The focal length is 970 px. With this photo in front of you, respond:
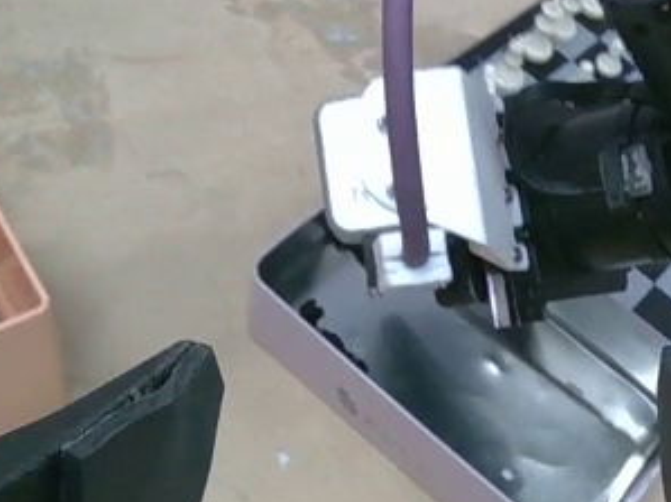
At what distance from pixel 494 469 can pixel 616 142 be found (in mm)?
195

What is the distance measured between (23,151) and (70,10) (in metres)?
0.10

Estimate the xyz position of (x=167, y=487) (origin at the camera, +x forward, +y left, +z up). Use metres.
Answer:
(0.130, 0.021, -0.030)

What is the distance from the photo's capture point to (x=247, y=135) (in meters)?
0.53

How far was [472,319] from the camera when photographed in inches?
18.97

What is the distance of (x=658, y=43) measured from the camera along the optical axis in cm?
24.5

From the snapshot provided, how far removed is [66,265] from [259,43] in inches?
6.91

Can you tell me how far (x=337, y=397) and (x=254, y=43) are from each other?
23.0 centimetres

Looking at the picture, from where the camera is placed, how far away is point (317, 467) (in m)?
0.44

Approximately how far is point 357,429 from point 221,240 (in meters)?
0.12

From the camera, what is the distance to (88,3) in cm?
56.8

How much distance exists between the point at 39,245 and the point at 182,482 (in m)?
0.36

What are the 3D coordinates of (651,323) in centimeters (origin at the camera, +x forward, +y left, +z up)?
(47.7, -16.2, -3.8)

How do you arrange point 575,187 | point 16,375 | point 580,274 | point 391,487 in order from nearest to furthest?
point 575,187 < point 580,274 < point 16,375 < point 391,487

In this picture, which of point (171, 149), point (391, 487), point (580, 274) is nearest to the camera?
point (580, 274)

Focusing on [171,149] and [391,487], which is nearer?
[391,487]

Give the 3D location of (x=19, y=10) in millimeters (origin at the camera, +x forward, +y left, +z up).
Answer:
(559, 170, 133)

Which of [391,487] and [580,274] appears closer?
[580,274]

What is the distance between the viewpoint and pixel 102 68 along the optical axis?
543mm

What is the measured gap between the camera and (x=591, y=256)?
1.067 feet

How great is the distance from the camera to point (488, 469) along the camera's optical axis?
0.44m

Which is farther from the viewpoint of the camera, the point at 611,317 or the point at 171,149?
the point at 171,149

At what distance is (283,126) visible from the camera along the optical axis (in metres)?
0.54
